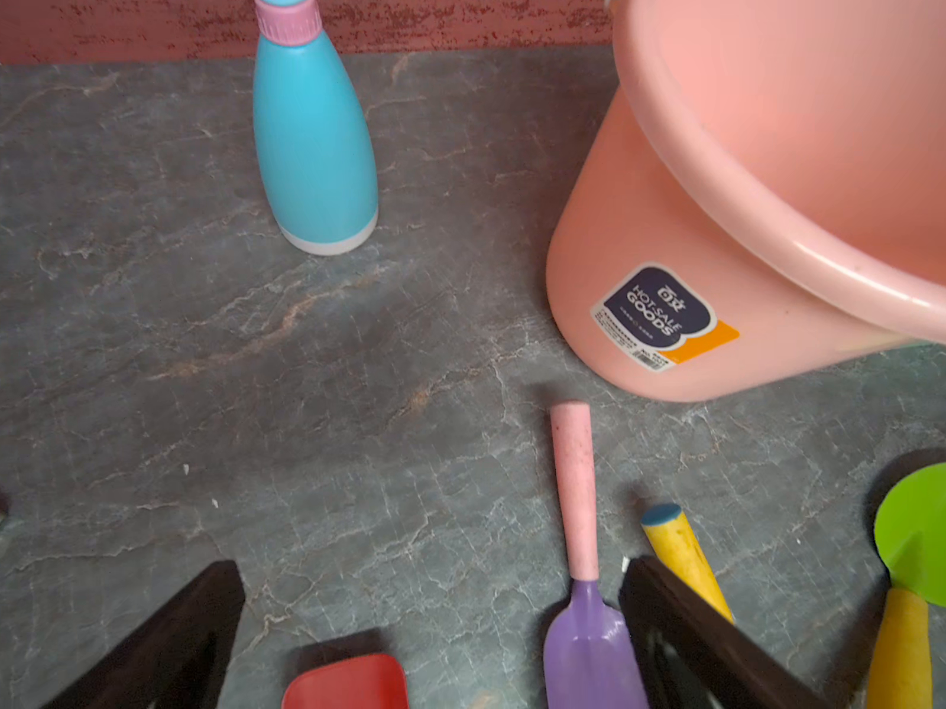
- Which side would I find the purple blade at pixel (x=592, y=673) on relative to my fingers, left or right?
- Right
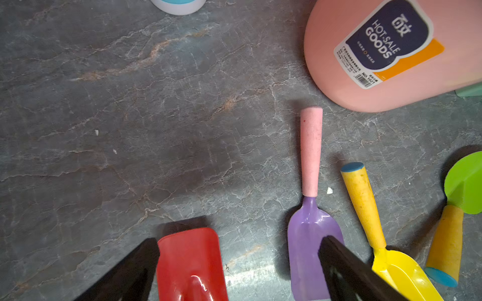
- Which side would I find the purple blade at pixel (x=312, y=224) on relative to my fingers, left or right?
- Right
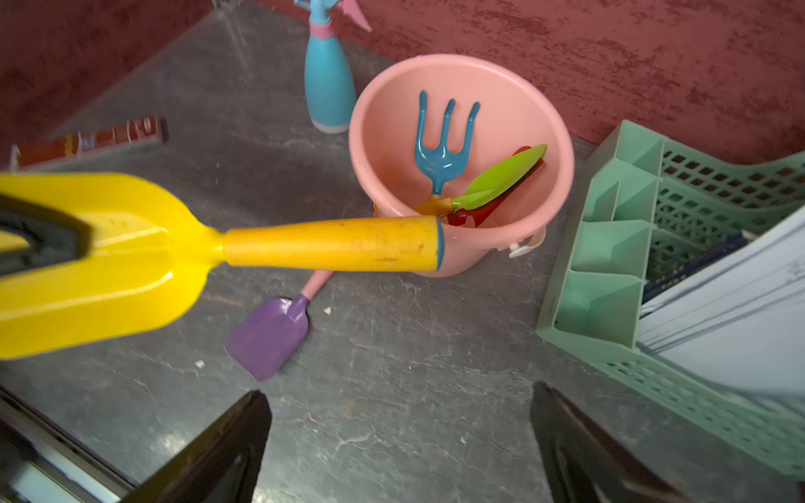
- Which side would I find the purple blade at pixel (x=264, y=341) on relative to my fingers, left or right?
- Left
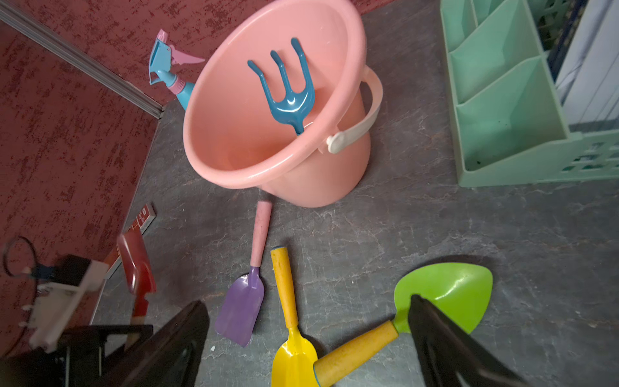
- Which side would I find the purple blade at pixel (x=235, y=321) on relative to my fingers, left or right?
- Left
